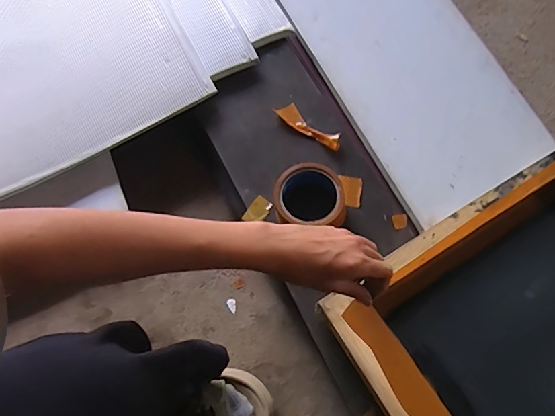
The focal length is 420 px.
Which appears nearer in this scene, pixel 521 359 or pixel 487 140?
pixel 521 359

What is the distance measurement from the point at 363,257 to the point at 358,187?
255 millimetres

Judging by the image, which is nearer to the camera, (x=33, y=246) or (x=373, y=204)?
(x=33, y=246)

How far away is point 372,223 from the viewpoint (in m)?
0.596

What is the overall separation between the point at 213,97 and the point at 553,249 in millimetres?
539

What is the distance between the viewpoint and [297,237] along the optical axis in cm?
37.5

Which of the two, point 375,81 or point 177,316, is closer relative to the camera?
point 177,316

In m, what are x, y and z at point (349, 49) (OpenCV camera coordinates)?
(0.122, -0.264, 0.718)

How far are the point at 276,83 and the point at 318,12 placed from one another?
17.6 centimetres

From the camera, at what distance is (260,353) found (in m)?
0.598

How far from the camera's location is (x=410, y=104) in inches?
26.44

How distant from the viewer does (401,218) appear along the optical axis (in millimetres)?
590

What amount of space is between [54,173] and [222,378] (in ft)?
1.208

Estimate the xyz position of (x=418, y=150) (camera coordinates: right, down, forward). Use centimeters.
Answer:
(21.6, -8.7, 64.0)

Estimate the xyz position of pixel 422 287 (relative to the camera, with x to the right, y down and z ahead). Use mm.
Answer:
(194, 106, 549)

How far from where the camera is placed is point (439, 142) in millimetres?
644

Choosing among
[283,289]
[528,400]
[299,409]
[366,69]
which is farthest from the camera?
[366,69]

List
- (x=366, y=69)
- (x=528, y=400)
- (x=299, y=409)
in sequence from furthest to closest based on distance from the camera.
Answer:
(x=366, y=69) → (x=299, y=409) → (x=528, y=400)

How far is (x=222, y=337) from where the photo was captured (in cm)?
60.7

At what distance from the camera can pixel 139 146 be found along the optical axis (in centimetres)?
64.6

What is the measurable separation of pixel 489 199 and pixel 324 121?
10.52 inches

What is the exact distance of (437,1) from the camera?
750 millimetres

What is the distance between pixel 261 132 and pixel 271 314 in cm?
27.4
